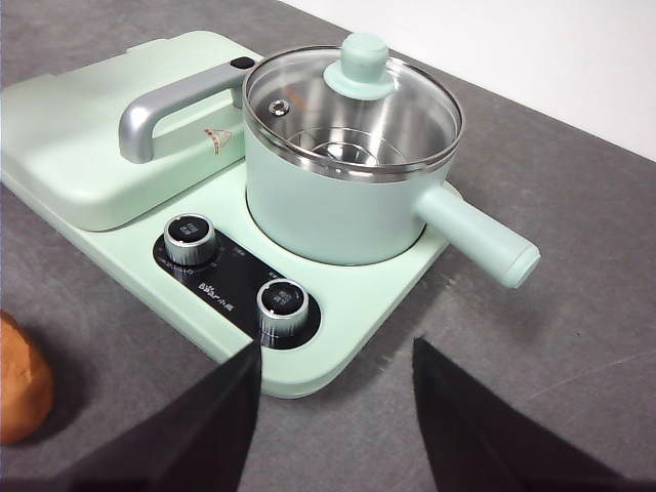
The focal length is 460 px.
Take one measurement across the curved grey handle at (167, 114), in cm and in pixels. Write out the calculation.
Real size ≈ 12.7 cm
Endpoints: (119, 144), (254, 63)
Apparent size = √((254 - 119)² + (144 - 63)²) = 157 px
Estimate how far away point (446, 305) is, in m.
0.396
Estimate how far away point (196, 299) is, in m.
0.301
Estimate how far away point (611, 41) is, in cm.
57.4
